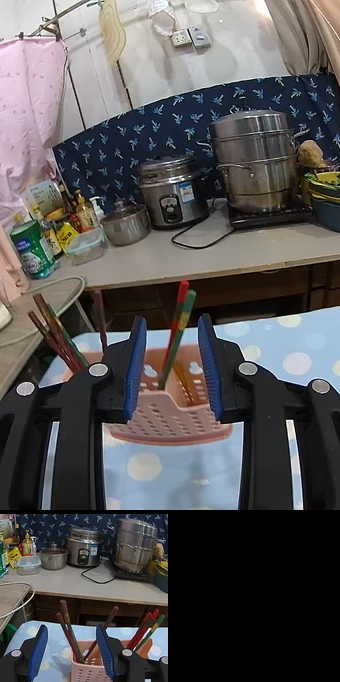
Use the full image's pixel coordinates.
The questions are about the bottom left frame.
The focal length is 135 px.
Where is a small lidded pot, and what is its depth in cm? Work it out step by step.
Pixel: (53, 557)
Edge pixels: (39, 557), (67, 557)
Size in pixels = 67 - 39 = 28 px
Actual size ≈ 17.5 cm
Distance = focal length * actual size / size in pixels = 135 * 17.5 / 28 = 84.4 cm
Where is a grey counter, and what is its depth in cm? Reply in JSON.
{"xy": [92, 589], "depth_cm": 67.1}
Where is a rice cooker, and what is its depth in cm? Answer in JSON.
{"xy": [84, 548], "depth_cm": 81.5}
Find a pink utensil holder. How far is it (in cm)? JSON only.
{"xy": [88, 671], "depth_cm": 22.8}
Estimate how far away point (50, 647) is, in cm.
40.7
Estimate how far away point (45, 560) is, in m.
0.827
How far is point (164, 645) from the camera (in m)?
0.398
